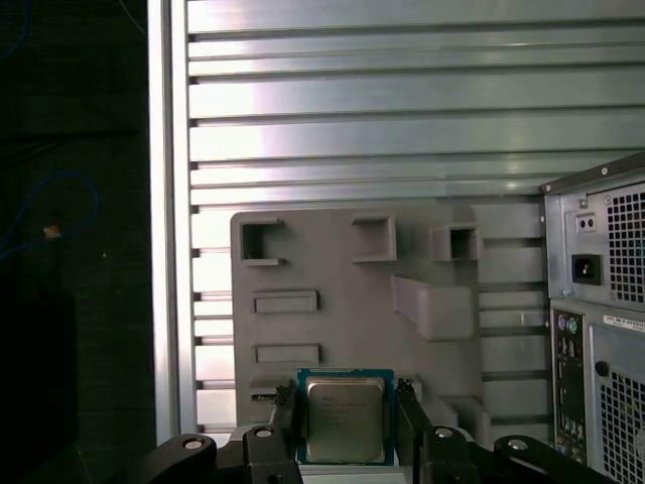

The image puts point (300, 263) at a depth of 0.354 m.
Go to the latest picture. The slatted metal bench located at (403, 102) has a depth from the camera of 0.362 m.
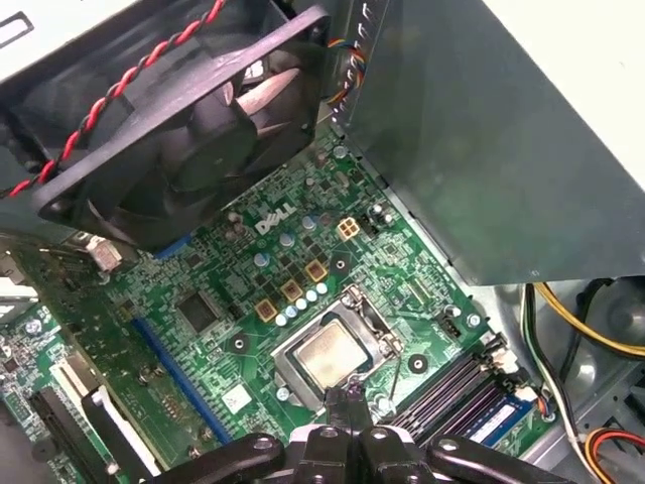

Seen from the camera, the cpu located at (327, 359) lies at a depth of 0.229 m.
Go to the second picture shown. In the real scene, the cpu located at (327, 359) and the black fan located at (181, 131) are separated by 0.152 m, point to point.
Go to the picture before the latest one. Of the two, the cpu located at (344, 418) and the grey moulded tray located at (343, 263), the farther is the grey moulded tray.
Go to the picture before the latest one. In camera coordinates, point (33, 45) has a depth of 1.235 m.
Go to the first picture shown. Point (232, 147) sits 0.364 m from the camera.
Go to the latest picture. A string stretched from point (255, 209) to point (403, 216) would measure 0.095 m.
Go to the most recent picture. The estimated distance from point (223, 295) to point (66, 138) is 0.145 m.
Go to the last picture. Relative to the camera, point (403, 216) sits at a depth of 0.259 m.
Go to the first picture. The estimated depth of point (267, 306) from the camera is 0.344 m.
